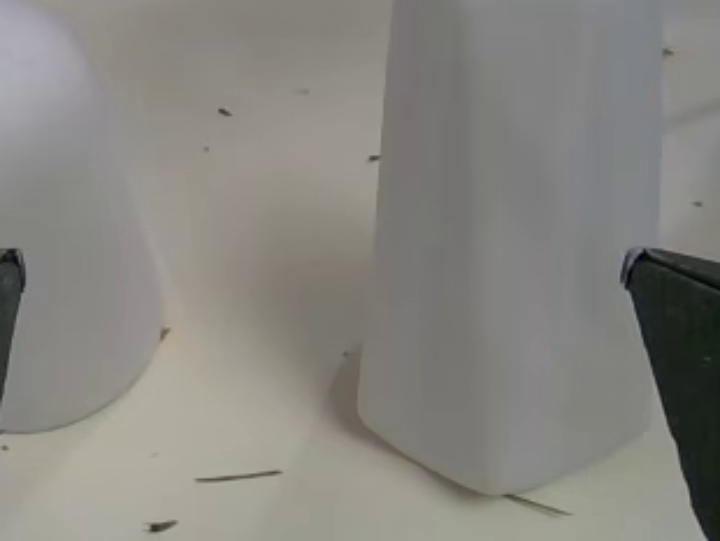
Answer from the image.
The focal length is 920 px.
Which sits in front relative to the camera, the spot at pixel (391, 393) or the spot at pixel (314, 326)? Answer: the spot at pixel (391, 393)
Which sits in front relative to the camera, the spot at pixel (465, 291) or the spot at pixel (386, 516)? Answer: the spot at pixel (465, 291)
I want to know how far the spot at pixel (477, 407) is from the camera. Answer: 21.8 centimeters
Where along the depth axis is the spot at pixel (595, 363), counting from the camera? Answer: 21.6 centimeters
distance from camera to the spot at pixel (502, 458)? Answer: 22.7 centimeters
